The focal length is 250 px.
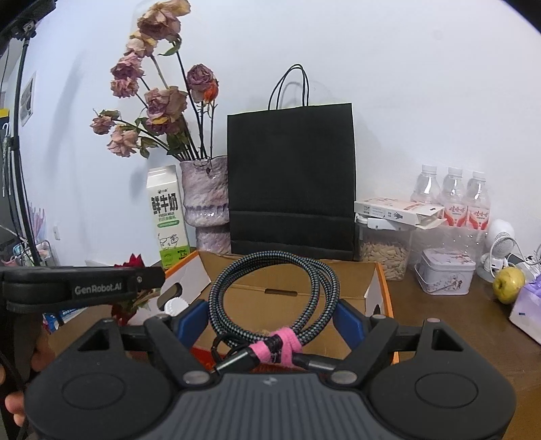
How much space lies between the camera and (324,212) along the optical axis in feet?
1.442

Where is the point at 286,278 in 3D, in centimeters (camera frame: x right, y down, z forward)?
(2.6, 5.9, 42.7)

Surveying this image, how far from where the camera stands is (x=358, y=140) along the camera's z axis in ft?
1.555

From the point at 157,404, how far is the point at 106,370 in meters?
0.020

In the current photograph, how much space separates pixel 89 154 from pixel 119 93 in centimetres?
54.0

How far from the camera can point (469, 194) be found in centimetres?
39.7

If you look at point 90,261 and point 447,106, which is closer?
point 447,106

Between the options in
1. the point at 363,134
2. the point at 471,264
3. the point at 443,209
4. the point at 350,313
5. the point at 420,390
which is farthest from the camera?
the point at 363,134

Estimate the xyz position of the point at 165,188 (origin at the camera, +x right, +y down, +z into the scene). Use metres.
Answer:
(-0.231, -0.122, 0.504)

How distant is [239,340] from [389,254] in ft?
1.293

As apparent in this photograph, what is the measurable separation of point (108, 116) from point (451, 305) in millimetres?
841

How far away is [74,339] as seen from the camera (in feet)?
1.000

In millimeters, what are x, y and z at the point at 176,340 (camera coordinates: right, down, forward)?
(-31, 31, 74)

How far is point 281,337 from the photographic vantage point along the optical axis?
105 mm

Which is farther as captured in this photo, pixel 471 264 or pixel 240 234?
pixel 240 234

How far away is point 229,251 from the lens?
0.575 meters

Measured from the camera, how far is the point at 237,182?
19.29 inches

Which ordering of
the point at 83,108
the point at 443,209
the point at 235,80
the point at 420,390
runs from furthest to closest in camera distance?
the point at 83,108 > the point at 235,80 > the point at 443,209 > the point at 420,390

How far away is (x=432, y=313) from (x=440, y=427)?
0.389 metres

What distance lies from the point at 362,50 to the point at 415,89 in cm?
14.0

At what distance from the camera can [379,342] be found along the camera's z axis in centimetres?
7.2

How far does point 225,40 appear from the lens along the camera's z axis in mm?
473
